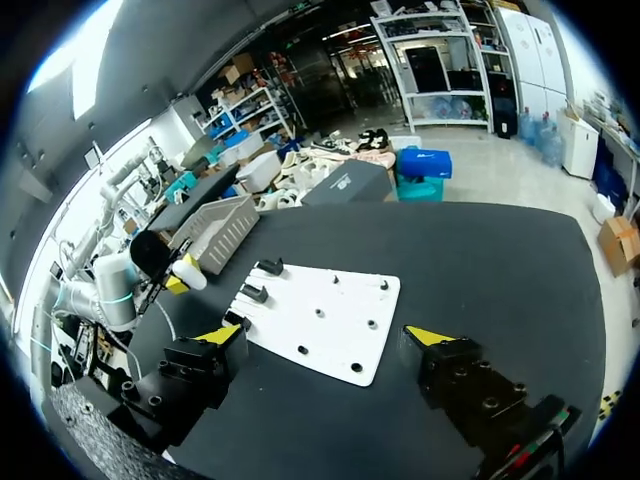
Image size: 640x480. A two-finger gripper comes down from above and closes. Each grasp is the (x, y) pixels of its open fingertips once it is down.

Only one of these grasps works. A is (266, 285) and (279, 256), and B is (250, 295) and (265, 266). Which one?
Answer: A

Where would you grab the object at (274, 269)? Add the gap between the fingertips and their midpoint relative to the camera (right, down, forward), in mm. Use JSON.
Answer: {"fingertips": [[260, 281], [286, 260]], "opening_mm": 65, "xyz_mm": [-97, 38, 392]}

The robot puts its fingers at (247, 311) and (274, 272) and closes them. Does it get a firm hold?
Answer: No

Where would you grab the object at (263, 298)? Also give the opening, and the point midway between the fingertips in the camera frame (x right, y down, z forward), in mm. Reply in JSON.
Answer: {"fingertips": [[249, 311], [266, 281]], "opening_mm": 67, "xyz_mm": [-120, 82, 363]}

